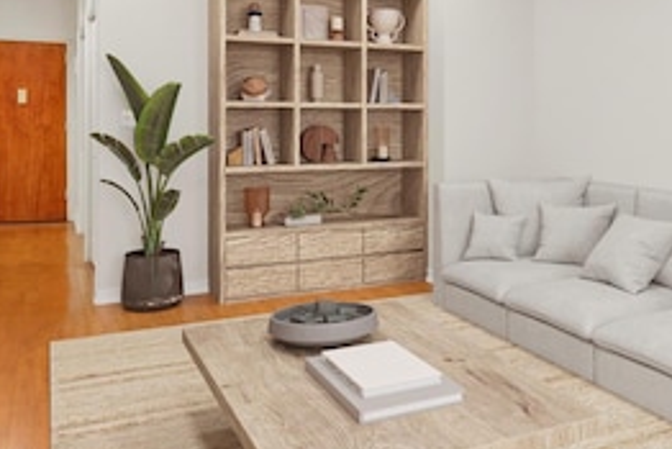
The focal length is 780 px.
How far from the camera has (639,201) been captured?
13.6ft

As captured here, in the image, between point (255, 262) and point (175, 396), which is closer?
point (175, 396)

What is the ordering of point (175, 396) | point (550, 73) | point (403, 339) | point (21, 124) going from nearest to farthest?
1. point (403, 339)
2. point (175, 396)
3. point (550, 73)
4. point (21, 124)

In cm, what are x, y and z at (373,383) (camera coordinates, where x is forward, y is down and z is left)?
(235, 45, -12)

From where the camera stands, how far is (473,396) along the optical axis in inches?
93.9

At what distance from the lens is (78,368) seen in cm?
405

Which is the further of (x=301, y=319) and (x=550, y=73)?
(x=550, y=73)

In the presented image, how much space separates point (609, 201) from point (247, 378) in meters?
2.65

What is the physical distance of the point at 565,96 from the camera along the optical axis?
5.04 m

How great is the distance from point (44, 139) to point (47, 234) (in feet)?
4.58

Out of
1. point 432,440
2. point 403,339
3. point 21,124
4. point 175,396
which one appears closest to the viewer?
point 432,440

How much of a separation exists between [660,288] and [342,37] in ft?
9.47

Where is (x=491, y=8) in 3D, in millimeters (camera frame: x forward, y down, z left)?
(5253, -1512, -1088)

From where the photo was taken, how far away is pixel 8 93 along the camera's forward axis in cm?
916

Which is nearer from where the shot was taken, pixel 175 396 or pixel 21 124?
pixel 175 396

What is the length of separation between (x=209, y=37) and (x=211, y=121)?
1.86ft

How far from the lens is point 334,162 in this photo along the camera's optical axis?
552cm

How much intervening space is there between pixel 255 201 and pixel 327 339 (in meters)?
2.59

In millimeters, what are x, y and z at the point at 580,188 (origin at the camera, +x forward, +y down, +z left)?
(4724, -220, -1533)

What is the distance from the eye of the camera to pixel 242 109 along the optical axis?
540 cm

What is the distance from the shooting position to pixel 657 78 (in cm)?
417

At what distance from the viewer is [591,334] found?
339 cm

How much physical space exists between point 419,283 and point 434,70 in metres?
1.49
